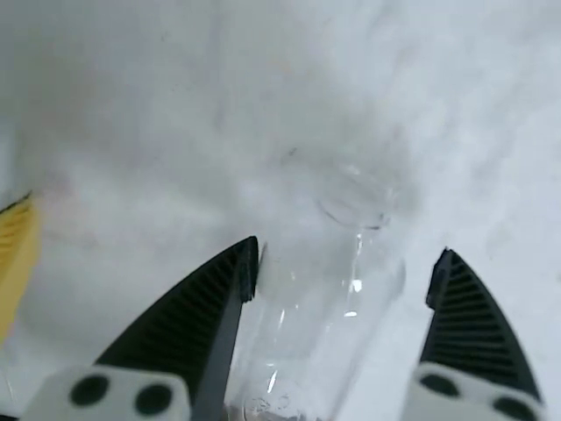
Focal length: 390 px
Which is closer to where the photo was taken from, point (x=202, y=200) or point (x=145, y=296)?
point (x=202, y=200)
Is the uncapped bottle seen at (x=351, y=254) more in the foreground than point (x=68, y=74)?
no
Which is more close to camera, point (x=92, y=385) or point (x=504, y=156)?
point (x=92, y=385)
Say the depth of point (x=485, y=221). Use millimeters.
around 126 mm
How far away from the viewer does point (x=516, y=113) sit, in millimeters?
around 107 mm
Give the 3D distance separating point (x=68, y=74) and the uncapped bottle seen at (x=351, y=254). Use millimeters.
around 102 mm
